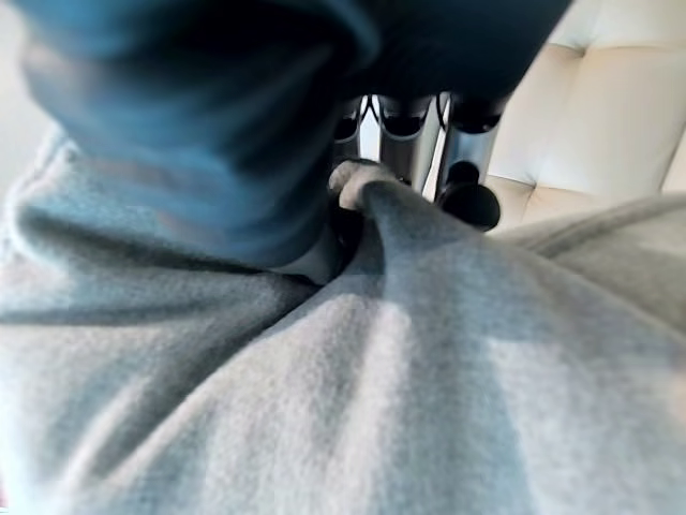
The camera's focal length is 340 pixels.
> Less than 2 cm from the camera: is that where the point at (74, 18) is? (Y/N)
N
